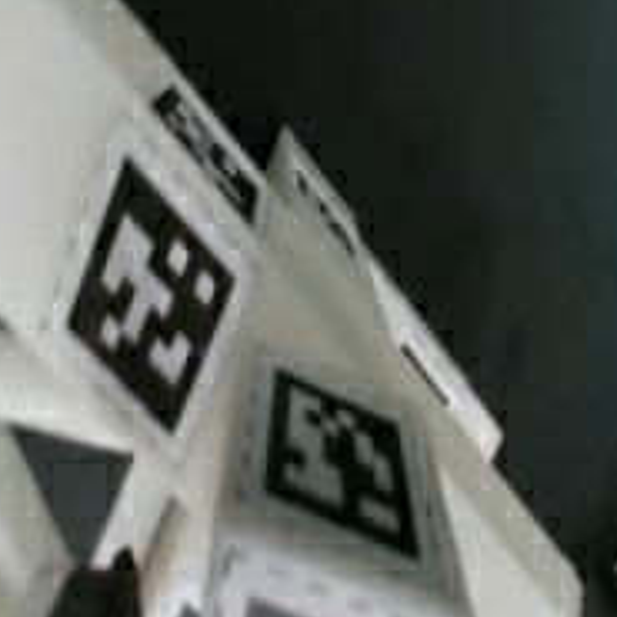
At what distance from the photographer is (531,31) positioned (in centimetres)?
18.3

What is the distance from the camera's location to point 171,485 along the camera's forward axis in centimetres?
9.5

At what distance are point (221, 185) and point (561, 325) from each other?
0.16m

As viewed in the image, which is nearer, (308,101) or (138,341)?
(138,341)

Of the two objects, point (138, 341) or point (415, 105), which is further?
point (415, 105)

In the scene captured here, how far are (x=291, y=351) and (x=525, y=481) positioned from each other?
0.16m

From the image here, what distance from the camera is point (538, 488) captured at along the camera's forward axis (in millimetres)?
217

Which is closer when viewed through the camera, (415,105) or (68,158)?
(68,158)

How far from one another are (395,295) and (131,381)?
10.6cm

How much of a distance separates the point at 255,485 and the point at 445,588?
0.078 ft

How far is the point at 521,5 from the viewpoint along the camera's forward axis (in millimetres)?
181

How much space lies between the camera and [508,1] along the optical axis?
181mm

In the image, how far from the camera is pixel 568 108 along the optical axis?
18.9 centimetres

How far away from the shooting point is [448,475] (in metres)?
0.10

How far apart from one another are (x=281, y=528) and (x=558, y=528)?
7.85 inches

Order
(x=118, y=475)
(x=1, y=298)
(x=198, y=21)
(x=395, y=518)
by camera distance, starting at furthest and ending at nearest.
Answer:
(x=118, y=475)
(x=198, y=21)
(x=1, y=298)
(x=395, y=518)

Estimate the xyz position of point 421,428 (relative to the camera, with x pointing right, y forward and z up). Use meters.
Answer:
(0.018, 0.084, -0.011)

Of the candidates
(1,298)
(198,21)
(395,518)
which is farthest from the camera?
(198,21)

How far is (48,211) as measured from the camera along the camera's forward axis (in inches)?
3.45

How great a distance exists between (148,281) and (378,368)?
1.65 inches

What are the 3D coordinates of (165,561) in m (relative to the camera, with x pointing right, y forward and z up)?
(-0.027, 0.101, -0.027)

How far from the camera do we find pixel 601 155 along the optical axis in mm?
192

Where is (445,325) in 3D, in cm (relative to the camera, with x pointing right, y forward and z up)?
(5.3, 20.1, -0.4)
